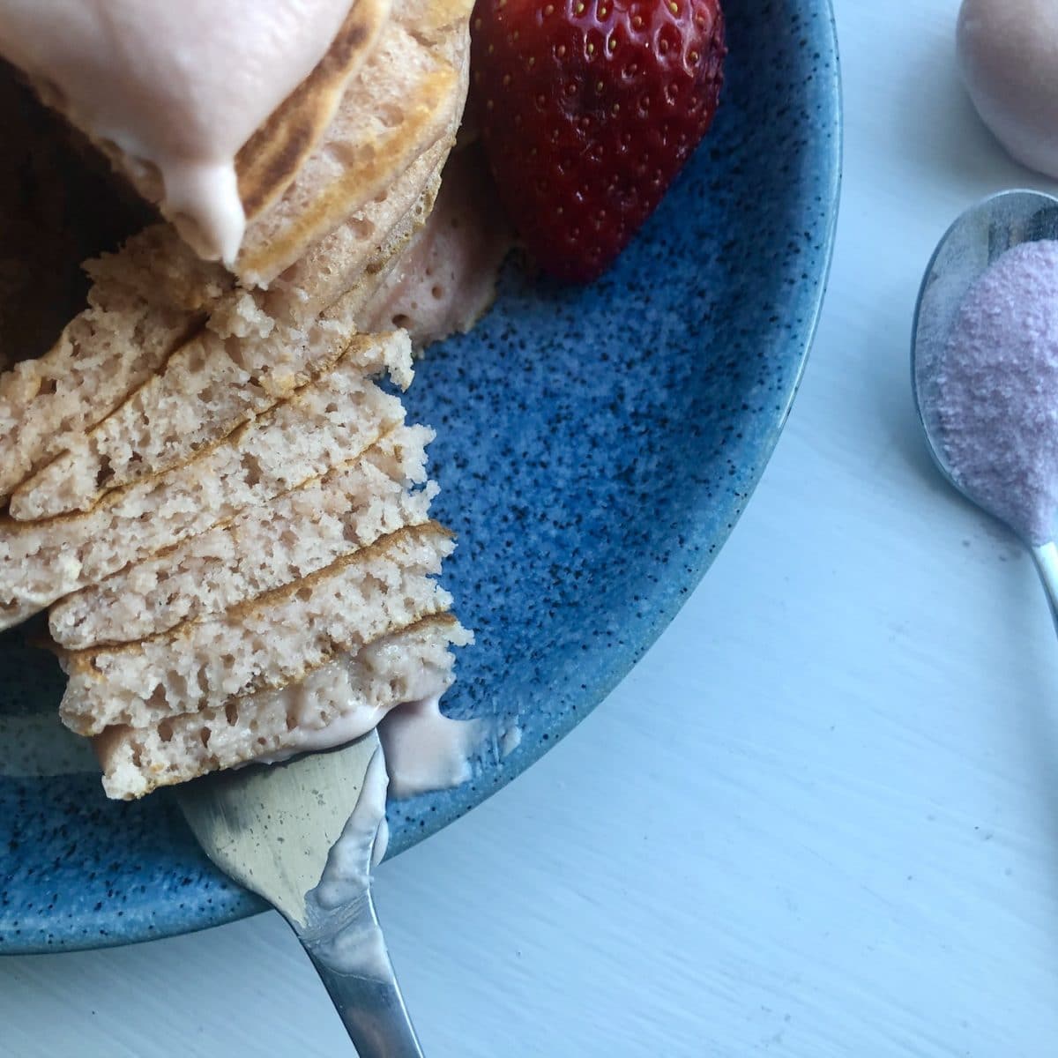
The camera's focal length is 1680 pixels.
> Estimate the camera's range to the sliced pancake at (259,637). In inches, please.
Around 7.7 inches
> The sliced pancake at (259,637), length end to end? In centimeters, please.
Around 5.0 centimeters
